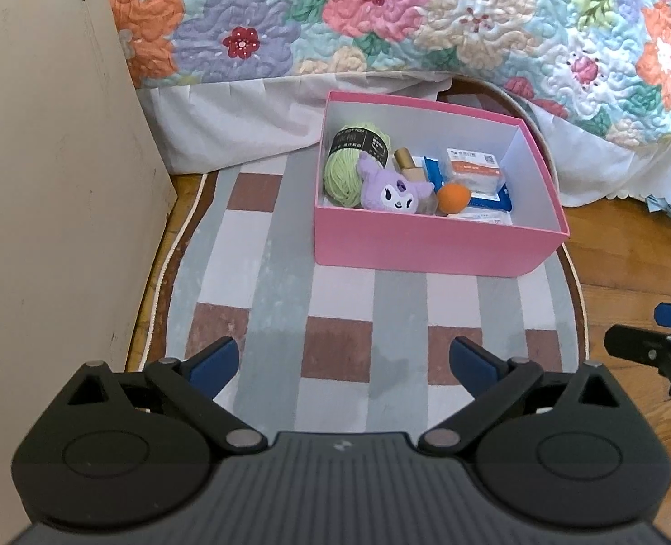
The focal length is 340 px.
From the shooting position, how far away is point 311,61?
0.402 metres

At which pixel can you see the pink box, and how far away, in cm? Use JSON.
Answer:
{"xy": [432, 249], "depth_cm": 35.8}

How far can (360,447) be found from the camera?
0.060m

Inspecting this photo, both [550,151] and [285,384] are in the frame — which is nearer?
[285,384]

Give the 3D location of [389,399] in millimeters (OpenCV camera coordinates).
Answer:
(56, 133, 334)

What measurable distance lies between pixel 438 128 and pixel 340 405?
0.387 m

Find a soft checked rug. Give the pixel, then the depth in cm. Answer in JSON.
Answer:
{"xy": [337, 344], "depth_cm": 36.1}

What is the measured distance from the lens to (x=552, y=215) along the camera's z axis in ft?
1.136

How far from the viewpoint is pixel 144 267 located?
0.368 meters

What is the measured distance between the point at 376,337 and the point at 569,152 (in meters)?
0.408

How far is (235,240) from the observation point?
41.7 cm

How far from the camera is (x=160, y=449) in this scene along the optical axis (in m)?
0.054

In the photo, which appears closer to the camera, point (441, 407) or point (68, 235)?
point (68, 235)

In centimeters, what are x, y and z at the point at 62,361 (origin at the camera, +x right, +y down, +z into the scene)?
(-24.1, 8.0, 21.8)

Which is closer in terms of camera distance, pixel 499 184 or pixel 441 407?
pixel 441 407

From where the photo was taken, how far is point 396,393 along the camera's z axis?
1.108 ft

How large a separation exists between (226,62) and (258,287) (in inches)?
11.48

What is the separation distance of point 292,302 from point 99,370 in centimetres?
30.7

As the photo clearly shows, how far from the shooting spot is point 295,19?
35.0 centimetres
